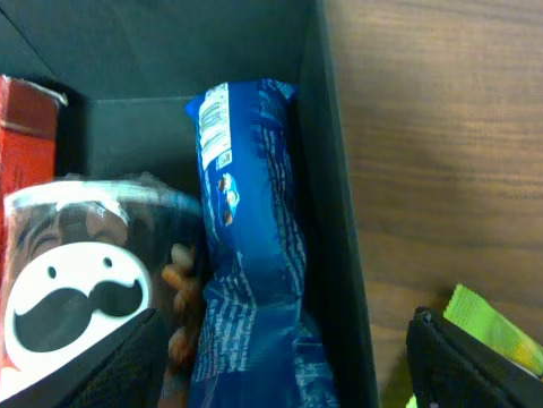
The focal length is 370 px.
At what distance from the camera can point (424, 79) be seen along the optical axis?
0.213 metres

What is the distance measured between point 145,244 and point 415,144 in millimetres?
153

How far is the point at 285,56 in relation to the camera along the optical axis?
171 mm

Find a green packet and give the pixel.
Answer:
(501, 351)

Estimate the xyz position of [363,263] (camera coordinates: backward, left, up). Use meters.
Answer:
(-0.182, -0.046, -0.030)

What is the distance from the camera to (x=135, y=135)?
0.192 m

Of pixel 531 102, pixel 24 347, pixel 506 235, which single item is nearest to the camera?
pixel 24 347

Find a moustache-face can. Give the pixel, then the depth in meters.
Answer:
(72, 296), 0.106 meters

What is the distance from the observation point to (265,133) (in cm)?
13.6

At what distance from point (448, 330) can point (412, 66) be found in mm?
181

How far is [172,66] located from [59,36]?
4.7 centimetres

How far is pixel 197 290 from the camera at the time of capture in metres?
0.129

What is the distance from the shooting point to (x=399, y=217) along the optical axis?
0.189 metres

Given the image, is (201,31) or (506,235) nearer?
(201,31)

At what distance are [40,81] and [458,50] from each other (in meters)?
0.232

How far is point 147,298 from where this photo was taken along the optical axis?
113 mm

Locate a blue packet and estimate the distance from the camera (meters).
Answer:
(247, 227), 0.122 meters

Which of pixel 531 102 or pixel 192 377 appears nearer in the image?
pixel 192 377

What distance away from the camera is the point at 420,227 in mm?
188

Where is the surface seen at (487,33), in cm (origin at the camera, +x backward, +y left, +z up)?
(-22.4, -13.5, 10.7)
